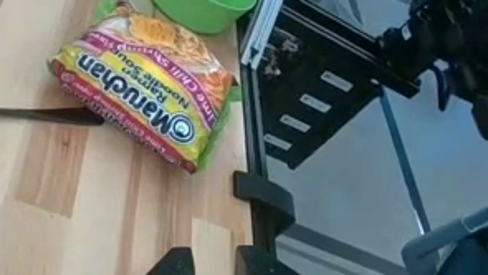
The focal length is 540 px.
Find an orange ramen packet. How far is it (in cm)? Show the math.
Location: (141, 70)
Edge pixels: (86, 33), (218, 121)
Size in the image = √((218 − 86)² + (121 − 33)²) = 159 px
Physical size ≈ 11.7 cm
Distance from the camera = focal length × physical size ÷ size in the image = 540 × 11.7 ÷ 159 = 39.7 cm
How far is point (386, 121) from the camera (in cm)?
272.5
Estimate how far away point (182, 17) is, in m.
0.53
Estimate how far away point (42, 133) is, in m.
0.37
